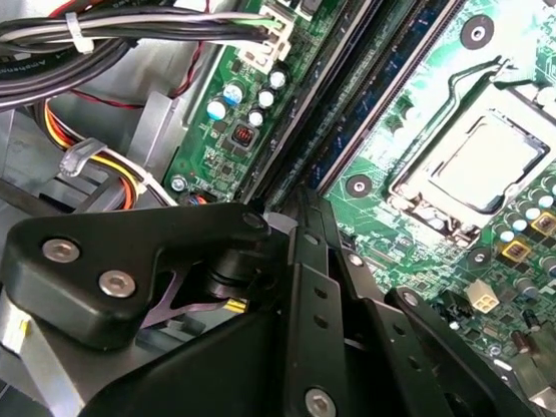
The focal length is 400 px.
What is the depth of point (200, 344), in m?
0.073
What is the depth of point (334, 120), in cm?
16.2
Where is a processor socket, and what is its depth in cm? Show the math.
Pixel: (496, 140)
Opposite edges: (433, 227), (527, 99)
Apparent span = sqrt((527 - 433)**2 + (227 - 99)**2) = 159 px
Physical span ~ 6.6 cm
Depth = focal length * physical span / apparent span = 400 * 6.6 / 159 = 16.6 cm
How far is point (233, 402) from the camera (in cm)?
6.5
